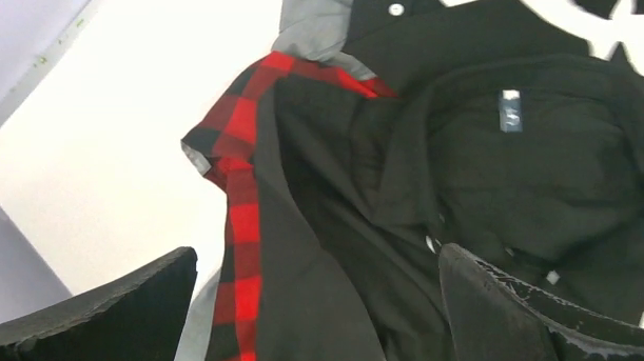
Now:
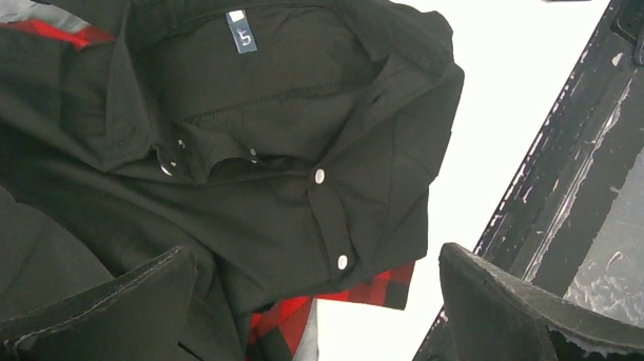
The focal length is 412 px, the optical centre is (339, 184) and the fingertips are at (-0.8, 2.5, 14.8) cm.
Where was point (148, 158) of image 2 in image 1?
[414, 226]
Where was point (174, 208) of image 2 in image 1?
[420, 272]
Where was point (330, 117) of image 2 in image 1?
[587, 229]
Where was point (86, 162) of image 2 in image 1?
[361, 212]
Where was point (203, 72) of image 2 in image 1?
[467, 145]
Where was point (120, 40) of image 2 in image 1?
[414, 111]
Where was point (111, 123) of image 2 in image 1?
[386, 182]
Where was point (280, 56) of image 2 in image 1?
[544, 144]
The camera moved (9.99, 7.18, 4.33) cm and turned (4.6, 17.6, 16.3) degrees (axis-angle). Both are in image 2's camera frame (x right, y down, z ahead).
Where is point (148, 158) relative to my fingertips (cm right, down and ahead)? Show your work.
In image 1: (414, 226)
Lens distortion: small
Without the rotation = (414, 226) rotated by (-4.6, -17.6, -16.3) degrees = (302, 254)
Shift in x = 302 − 148 = 154 px
Pixels from centre = 302 − 339 = -37 px
Depth = (focal length × move right − pixels from centre × move ahead) / shift = (412 × 9.99 − (-37) × 4.33) / 154 = (4115.88 − (-160.21)) / 154 = 4276.09 / 154 = 27.8 cm
Right of the camera = (x − centre x) × depth / focal length = (148 − 339) × 27.8 / 412 = -12.9 cm
Down from the camera = (y − centre y) × depth / focal length = (158 − 184) × 27.8 / 412 = -1.8 cm
Offset = (right, down, depth) − fingertips = (-12.9, -1.8, 27.8) − (-0.8, 2.5, 14.8) = (-12.1, -4.3, 13.0) cm
Is that point where the fingertips would close? no
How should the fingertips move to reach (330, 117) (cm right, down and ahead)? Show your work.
In image 1: (587, 229)
Lens distortion: small
Without the rotation = (587, 229) rotated by (-4.6, -17.6, -16.3) degrees = (446, 208)
Shift in x = 446 − 330 = 116 px
Pixels from centre = 446 − 339 = 107 px
Depth = (focal length × move right − pixels from centre × move ahead) / shift = (412 × 9.99 − 107 × 4.33) / 116 = (4115.88 − 463.31) / 116 = 3652.57 / 116 = 31.5 cm
Right of the camera = (x − centre x) × depth / focal length = (330 − 339) × 31.5 / 412 = -0.7 cm
Down from the camera = (y − centre y) × depth / focal length = (117 − 184) × 31.5 / 412 = -5.1 cm
Offset = (right, down, depth) − fingertips = (-0.7, -5.1, 31.5) − (-0.8, 2.5, 14.8) = (0.1, -7.6, 16.7) cm
Is that point where the fingertips would close? no
